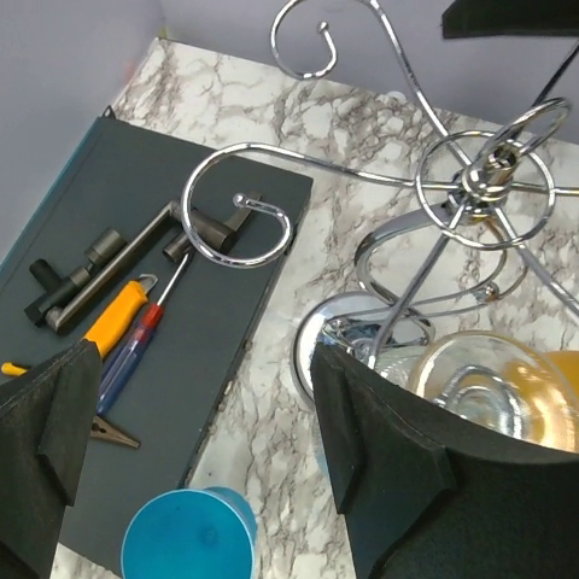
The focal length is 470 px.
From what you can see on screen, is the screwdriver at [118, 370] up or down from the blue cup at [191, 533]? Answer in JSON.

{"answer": "up"}

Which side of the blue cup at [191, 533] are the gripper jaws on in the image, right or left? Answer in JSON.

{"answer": "right"}

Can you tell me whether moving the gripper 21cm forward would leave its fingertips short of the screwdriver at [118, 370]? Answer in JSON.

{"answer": false}

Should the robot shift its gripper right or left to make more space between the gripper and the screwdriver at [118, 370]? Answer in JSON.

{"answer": "right"}

